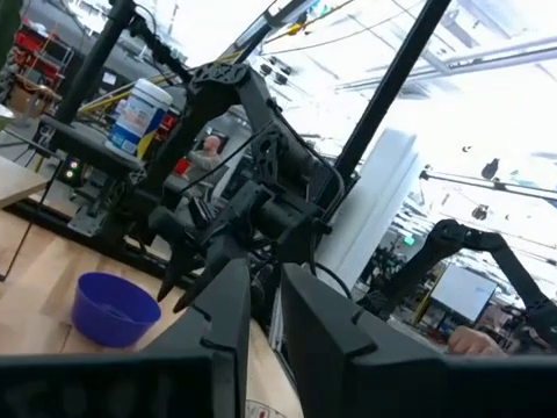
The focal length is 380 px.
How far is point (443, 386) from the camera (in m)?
0.038
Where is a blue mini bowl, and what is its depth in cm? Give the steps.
Position in the image: (122, 326)
Endpoints: (74, 298), (152, 324)
Size in the image = sqrt((152 - 74)**2 + (324 - 298)**2) = 82 px
Actual size ~ 10.9 cm
Distance = focal length * actual size / size in the image = 380 * 10.9 / 82 = 50.5 cm
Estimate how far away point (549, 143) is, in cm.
403.1
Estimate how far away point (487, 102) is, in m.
4.028
